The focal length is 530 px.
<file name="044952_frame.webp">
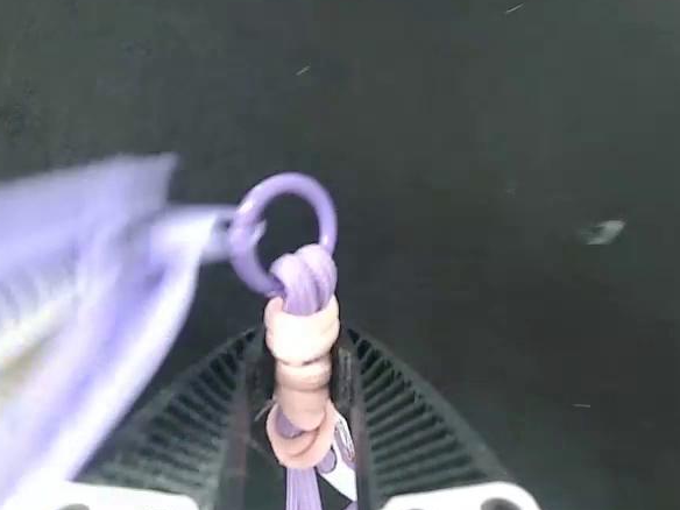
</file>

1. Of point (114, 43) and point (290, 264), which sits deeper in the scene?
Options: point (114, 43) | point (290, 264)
point (114, 43)
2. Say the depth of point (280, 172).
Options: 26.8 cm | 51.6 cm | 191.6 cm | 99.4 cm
26.8 cm
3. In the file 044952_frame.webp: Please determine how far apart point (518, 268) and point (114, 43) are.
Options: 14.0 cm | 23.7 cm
23.7 cm
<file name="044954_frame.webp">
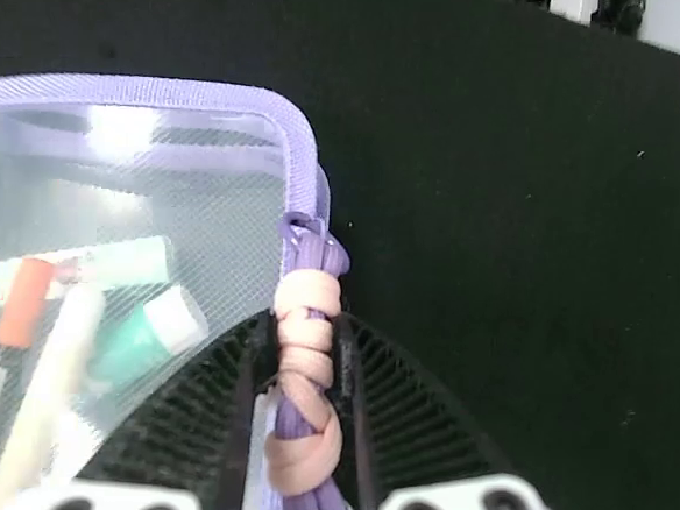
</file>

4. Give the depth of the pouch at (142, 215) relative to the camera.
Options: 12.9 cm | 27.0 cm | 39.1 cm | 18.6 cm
18.6 cm
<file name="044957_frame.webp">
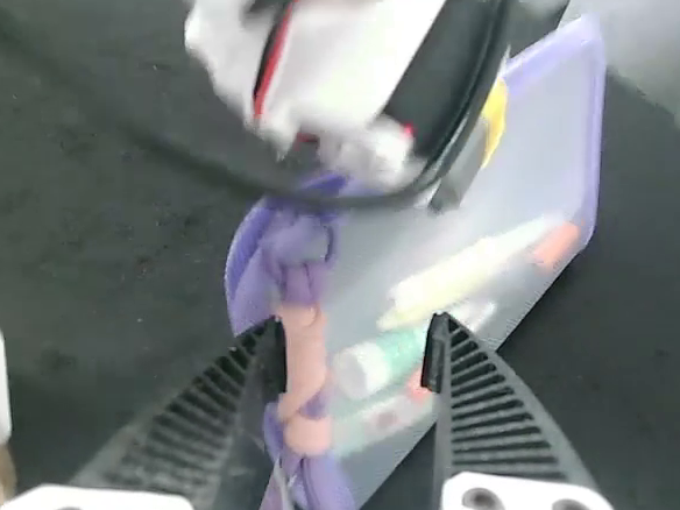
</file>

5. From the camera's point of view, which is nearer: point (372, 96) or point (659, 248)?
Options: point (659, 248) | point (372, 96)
point (372, 96)
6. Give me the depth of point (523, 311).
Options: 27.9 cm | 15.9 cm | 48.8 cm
27.9 cm
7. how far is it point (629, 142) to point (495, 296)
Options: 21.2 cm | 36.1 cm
21.2 cm
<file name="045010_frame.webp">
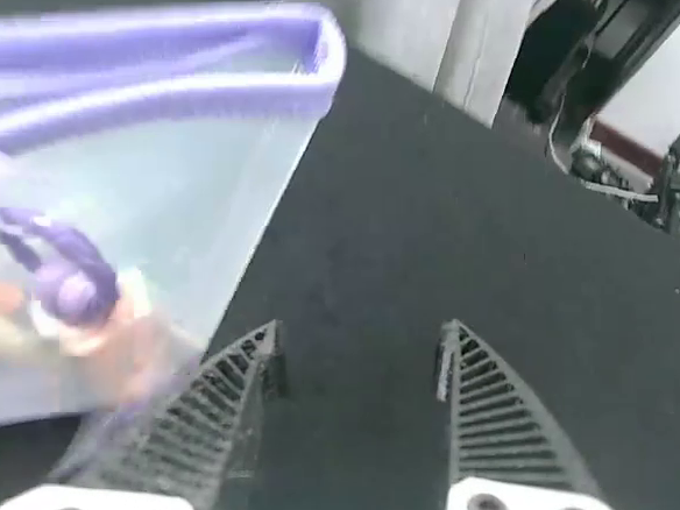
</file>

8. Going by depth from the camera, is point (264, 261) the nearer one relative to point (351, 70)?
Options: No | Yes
Yes
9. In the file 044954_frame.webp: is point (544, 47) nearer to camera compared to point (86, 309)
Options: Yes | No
No
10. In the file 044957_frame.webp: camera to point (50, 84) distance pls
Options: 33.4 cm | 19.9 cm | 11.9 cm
33.4 cm
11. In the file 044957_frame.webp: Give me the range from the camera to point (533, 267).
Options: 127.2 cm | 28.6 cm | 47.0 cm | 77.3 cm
28.6 cm
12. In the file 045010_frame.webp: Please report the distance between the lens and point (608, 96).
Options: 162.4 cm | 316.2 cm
162.4 cm
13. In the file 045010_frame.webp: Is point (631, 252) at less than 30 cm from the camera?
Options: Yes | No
No
